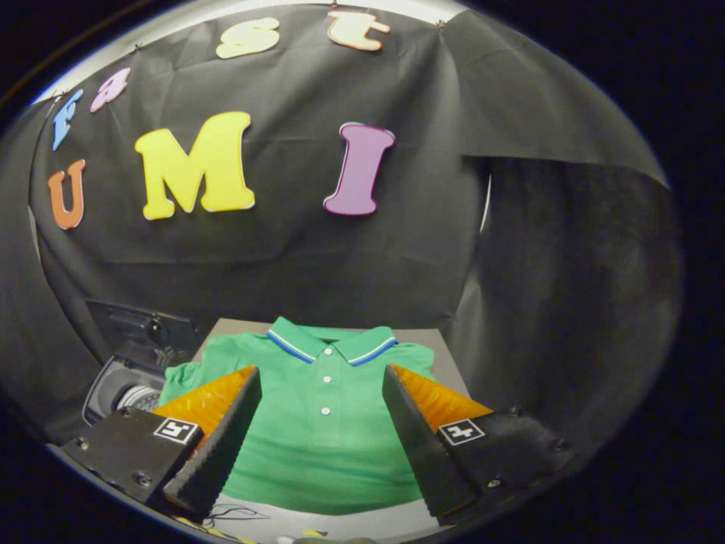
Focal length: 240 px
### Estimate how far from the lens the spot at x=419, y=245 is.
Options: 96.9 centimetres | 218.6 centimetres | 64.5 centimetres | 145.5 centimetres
64.5 centimetres

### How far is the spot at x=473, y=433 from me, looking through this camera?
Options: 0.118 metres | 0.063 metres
0.063 metres

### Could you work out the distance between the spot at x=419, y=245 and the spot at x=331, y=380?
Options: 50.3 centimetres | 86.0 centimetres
50.3 centimetres

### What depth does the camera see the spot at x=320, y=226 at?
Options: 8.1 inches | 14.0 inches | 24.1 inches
24.1 inches

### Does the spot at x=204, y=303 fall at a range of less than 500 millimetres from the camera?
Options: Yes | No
No

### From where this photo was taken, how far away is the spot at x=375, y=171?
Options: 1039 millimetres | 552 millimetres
552 millimetres

